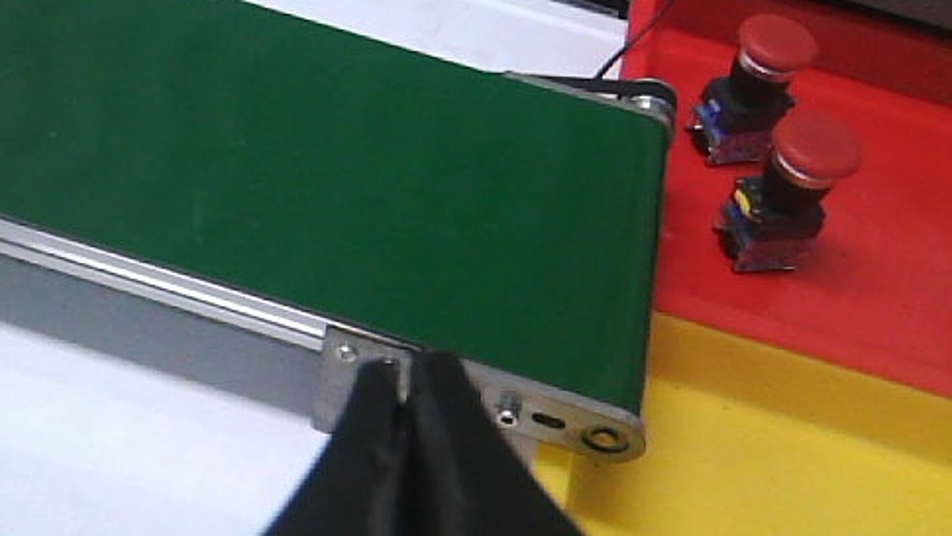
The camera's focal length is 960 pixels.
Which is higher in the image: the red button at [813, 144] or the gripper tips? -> the red button at [813, 144]
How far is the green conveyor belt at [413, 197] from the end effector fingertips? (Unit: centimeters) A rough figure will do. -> 26cm
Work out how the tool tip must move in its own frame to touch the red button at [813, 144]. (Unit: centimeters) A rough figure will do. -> right by 17cm, then down by 6cm, then forward by 30cm
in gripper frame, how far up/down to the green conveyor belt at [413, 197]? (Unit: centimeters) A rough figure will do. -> down by 7cm
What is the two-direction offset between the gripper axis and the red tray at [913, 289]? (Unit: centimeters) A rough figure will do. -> right by 24cm, then down by 15cm
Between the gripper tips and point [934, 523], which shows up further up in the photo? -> the gripper tips
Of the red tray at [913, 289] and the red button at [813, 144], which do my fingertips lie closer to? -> the red button
